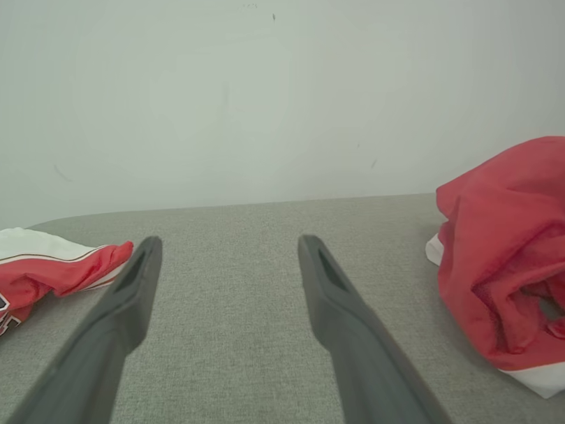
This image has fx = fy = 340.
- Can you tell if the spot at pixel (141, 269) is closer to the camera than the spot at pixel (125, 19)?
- Yes.
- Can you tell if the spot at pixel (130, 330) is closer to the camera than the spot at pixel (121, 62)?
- Yes.
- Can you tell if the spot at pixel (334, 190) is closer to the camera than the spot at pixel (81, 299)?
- No.
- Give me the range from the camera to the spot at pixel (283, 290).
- 297 mm.
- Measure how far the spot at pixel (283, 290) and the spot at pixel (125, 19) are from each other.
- 501 mm.
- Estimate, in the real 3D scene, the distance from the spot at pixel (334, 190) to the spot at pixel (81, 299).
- 504 mm.
